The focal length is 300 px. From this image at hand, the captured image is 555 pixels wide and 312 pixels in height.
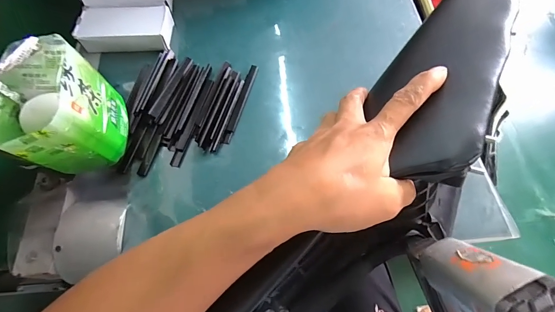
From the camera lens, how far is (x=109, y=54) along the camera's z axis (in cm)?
45.0

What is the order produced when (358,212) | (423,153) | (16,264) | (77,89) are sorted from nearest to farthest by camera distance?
1. (358,212)
2. (423,153)
3. (77,89)
4. (16,264)

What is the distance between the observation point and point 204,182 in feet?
1.166

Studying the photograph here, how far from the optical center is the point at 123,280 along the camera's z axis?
6.23 inches

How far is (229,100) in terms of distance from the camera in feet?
1.286

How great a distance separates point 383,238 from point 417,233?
0.113 feet

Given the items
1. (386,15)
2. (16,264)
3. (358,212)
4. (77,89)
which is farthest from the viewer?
(386,15)

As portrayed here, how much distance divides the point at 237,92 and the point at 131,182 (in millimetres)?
176

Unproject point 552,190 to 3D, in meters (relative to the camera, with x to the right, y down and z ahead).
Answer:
(1.072, 0.133, 1.172)

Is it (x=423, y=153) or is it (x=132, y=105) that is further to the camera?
(x=132, y=105)

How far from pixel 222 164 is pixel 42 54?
205 mm

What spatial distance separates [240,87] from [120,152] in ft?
0.567

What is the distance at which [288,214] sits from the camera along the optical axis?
0.494ft

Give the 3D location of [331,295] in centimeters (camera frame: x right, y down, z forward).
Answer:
(5.3, 13.6, 29.1)

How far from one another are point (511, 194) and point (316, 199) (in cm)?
129.1

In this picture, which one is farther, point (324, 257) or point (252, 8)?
point (252, 8)

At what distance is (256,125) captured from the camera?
0.391 m

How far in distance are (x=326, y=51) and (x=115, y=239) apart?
1.242ft

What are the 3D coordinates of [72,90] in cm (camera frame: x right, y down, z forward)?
(-18.3, -5.8, 26.0)

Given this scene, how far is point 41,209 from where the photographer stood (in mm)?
341

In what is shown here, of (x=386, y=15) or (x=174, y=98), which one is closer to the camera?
(x=174, y=98)

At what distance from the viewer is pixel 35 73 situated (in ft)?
0.866

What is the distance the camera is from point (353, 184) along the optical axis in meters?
0.161
